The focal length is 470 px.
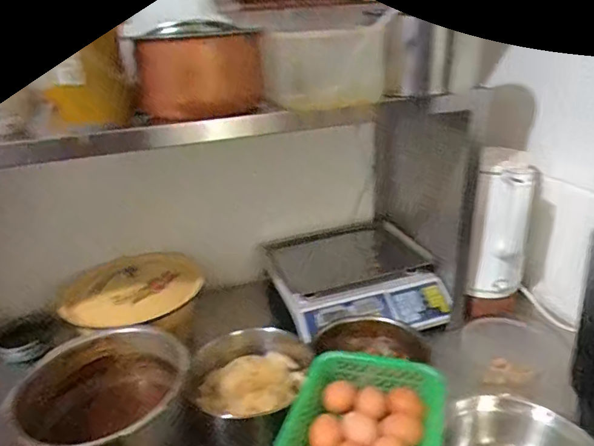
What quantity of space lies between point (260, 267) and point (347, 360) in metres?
0.482

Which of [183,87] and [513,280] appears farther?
[513,280]

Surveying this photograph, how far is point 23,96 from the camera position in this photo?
0.662 m

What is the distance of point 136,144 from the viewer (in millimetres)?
706

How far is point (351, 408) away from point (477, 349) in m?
0.378

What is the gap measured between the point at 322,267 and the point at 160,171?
50.1 centimetres

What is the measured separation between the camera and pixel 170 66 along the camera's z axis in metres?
0.595

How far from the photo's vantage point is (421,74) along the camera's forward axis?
28.73 inches

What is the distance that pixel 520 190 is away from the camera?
853mm

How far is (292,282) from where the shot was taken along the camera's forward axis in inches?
45.10

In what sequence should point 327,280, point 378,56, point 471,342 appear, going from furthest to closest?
point 327,280, point 471,342, point 378,56

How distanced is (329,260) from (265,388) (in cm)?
43.4

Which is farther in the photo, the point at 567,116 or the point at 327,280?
the point at 327,280

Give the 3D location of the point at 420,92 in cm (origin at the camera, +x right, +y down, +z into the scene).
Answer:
(19.3, -20.5, 74.4)

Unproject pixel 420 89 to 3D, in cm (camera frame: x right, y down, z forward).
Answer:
(19.4, -20.8, 74.1)

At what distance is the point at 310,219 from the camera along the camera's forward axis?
1.099 meters

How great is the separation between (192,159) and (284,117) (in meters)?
0.208

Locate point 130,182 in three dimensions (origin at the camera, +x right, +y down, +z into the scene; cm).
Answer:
(-25.4, -6.2, 72.6)

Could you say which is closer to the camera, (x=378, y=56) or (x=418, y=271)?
(x=378, y=56)

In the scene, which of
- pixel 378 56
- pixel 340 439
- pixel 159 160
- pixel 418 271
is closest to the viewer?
pixel 340 439

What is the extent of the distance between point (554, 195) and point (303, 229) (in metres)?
0.523

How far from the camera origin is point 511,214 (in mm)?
868

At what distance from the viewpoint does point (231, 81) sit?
0.674 metres
